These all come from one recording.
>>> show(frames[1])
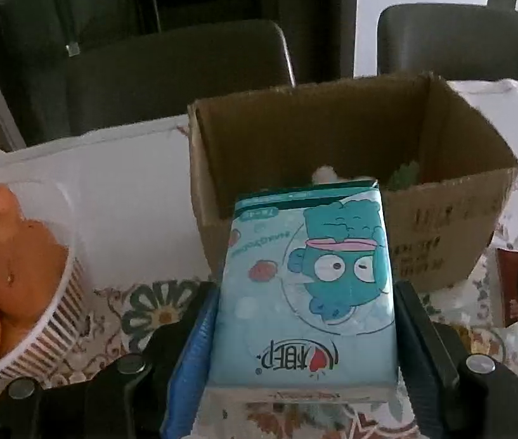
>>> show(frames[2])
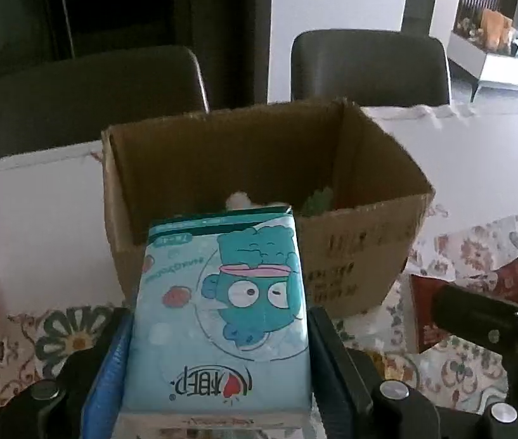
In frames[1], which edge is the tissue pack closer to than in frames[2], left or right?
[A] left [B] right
[B] right
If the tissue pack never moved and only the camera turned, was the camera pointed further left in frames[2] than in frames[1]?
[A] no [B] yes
[A] no
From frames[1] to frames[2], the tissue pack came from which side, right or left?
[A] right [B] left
[A] right
